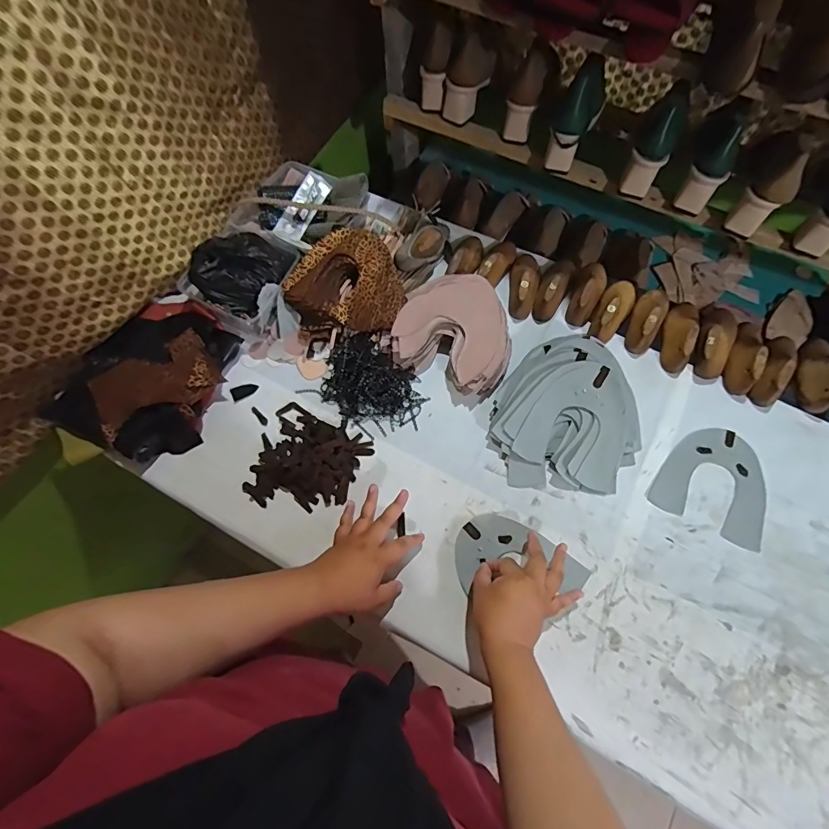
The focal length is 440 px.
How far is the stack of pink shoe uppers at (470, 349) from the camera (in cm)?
72.5
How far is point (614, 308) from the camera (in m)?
0.721
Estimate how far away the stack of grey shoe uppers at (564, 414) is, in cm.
66.2
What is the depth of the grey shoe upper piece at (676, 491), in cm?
64.5
